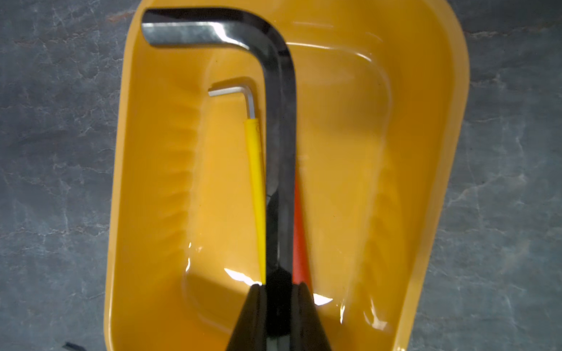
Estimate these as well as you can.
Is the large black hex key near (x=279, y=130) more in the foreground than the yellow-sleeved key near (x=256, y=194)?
Yes
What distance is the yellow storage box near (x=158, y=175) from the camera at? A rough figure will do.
About 16 cm from the camera.
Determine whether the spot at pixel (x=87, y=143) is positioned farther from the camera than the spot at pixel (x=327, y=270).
Yes
